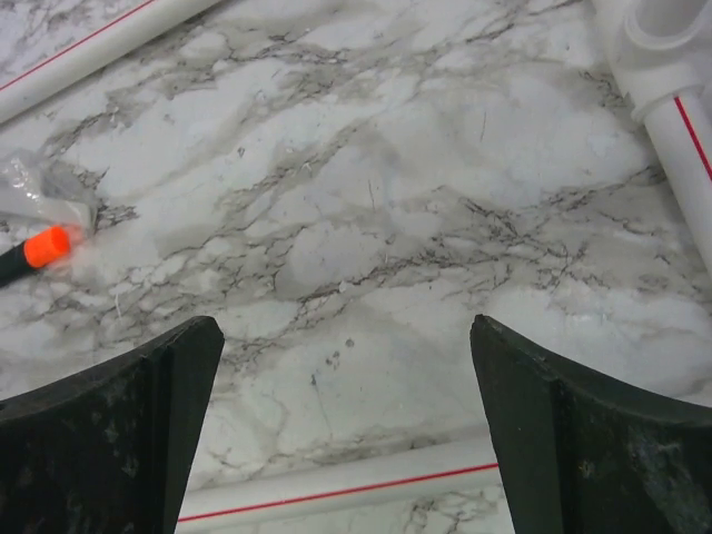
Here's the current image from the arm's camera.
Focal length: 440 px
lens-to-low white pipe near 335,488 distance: 25.3 centimetres
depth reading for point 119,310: 34.8 centimetres
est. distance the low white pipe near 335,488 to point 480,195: 19.7 centimetres
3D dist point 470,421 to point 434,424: 2.1 centimetres
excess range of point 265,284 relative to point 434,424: 4.7 centimetres
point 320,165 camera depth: 30.7 centimetres
